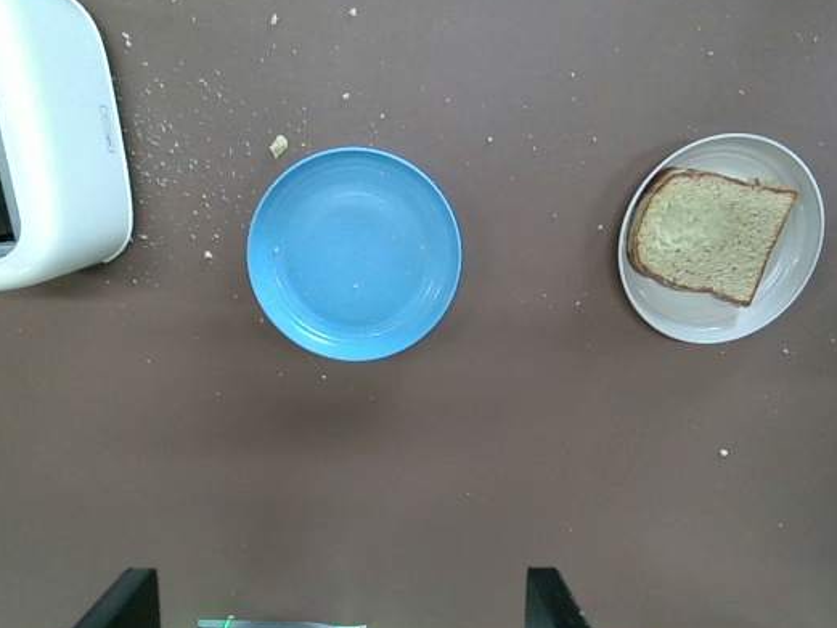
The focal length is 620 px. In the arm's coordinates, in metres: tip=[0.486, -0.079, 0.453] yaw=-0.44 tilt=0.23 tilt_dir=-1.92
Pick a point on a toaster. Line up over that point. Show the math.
Toaster: at (44, 132)
Going straight down, the gripper lands at: (363, 264)
Offset right in the picture ≈ -0.211 m
Offset up in the picture ≈ 0.122 m
Picture right, in the arm's axes = (cos(yaw), sin(yaw)) = (cos(-0.44), sin(-0.44)) = (0.905, -0.426)
Picture up, in the arm's axes = (-sin(yaw), cos(yaw)) = (0.426, 0.905)
Move = offset right × picture right + offset up × picture up = -0.211 × (0.905, -0.426) + 0.122 × (0.426, 0.905) = (-0.139, 0.200) m
New position = tip + move = (0.486, -0.079) + (-0.139, 0.200) = (0.347, 0.121) m
Length of the move = √((-0.139)² + 0.200²) = 0.244 m
Lined up before moving (within 0.02 m)? 0.244 ≥ 0.02, so no
